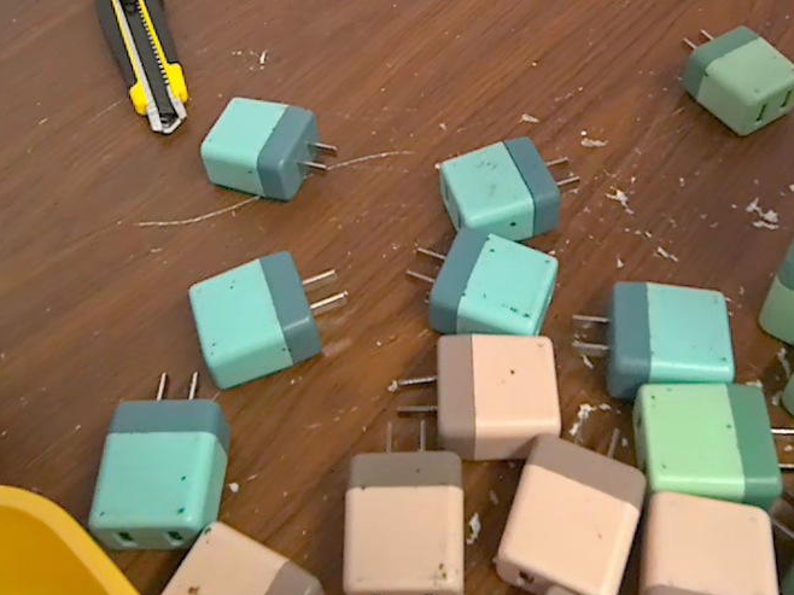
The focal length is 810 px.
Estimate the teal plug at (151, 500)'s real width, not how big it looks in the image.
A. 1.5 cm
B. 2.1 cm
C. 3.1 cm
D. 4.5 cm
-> D
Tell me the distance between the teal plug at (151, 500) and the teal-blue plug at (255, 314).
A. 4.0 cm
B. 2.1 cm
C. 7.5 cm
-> C
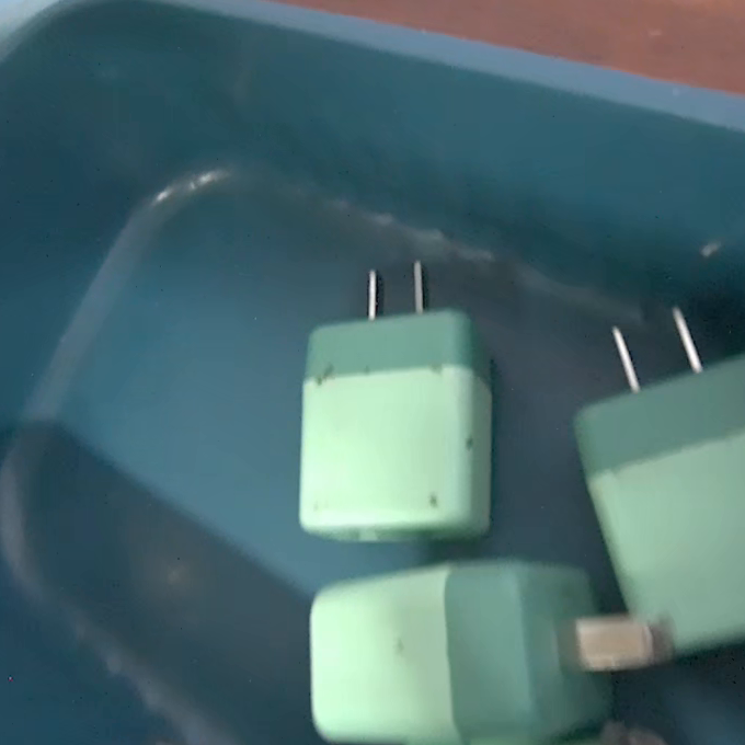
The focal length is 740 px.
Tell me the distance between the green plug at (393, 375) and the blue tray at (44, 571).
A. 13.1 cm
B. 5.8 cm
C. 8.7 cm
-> A
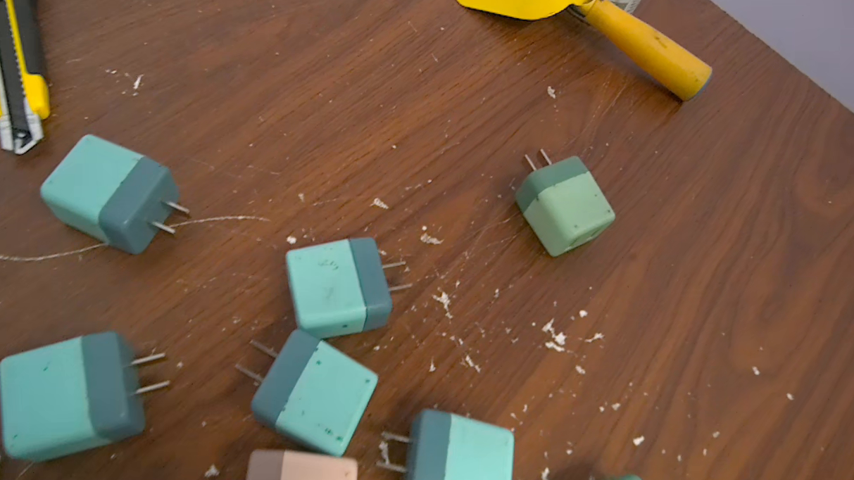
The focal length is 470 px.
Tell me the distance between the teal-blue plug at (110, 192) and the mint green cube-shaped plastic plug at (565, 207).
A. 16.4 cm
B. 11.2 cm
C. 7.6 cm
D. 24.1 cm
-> D
